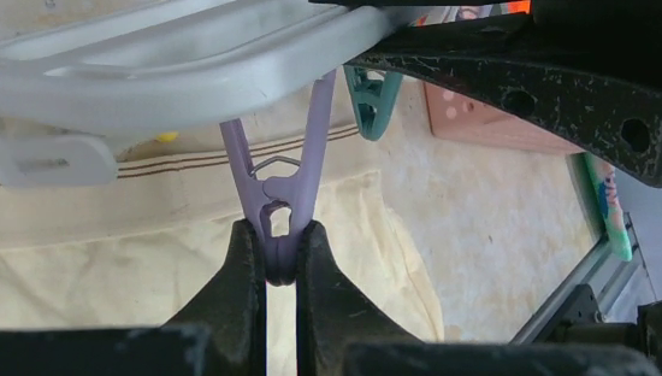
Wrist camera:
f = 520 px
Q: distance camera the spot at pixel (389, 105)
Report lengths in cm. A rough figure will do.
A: About 22 cm
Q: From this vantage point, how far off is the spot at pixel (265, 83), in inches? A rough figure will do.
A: About 5 in
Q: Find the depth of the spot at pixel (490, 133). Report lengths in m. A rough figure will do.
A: About 0.44 m
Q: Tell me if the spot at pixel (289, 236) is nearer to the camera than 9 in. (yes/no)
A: Yes
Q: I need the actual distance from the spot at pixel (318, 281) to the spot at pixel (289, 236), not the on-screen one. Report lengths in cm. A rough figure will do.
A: About 3 cm
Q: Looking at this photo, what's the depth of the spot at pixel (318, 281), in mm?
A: About 100 mm
